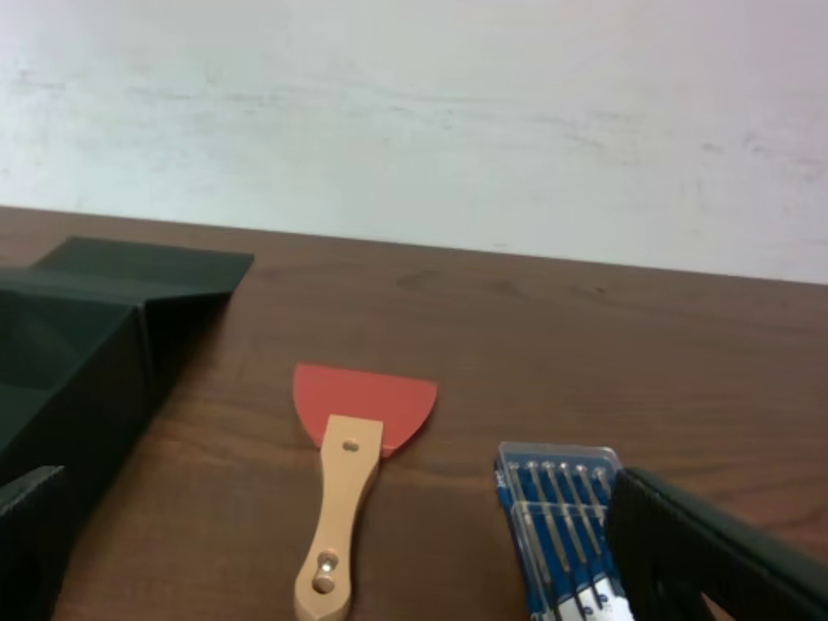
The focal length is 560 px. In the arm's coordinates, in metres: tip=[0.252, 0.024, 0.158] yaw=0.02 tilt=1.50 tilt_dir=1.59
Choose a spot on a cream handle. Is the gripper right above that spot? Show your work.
Cream handle: pixel (351, 440)
Where the gripper would land: below the picture
Error right in the picture ~ 0.011 m
Error up in the picture ~ 0.185 m
Picture right, in the arm's axes = (cos(yaw), sin(yaw)) = (cos(0.02), sin(0.02)) = (1.000, 0.020)
Picture up, in the arm's axes = (-sin(yaw), cos(yaw)) = (-0.020, 1.000)
Move = error right * picture right + error up * picture up = 0.011 * (1.000, 0.020) + 0.185 * (-0.020, 1.000) = (0.007, 0.185) m
New position = tip + move = (0.252, 0.024) + (0.007, 0.185) = (0.259, 0.209) m
Length of the move = sqrt(0.007**2 + 0.185**2) = 0.185 m
Lined up (within 0.02 m)? 0.185 >= 0.02, so no
